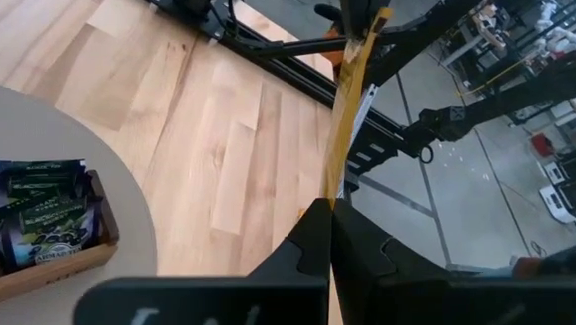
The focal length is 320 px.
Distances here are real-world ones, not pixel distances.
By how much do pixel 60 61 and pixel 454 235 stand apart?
2764 mm

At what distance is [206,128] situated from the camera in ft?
1.594

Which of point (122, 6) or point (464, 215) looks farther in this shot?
point (464, 215)

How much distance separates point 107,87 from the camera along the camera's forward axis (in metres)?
0.421

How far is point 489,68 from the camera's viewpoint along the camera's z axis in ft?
15.376

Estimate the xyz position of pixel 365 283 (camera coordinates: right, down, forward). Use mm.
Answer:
(16, 25, 65)

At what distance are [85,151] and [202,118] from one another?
166mm

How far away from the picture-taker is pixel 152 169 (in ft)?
1.322

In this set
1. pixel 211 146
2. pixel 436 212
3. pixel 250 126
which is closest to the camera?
pixel 211 146

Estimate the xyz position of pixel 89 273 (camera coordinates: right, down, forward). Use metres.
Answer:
(-0.188, 0.105, 0.313)

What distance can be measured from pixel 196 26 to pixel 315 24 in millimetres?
2596

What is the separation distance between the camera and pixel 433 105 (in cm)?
368.1

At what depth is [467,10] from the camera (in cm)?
52.8

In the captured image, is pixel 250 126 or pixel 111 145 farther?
pixel 250 126

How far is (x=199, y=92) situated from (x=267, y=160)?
15.1cm

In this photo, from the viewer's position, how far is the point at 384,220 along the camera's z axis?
206.9cm

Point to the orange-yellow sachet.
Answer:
(335, 176)

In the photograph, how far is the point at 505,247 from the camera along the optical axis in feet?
9.821
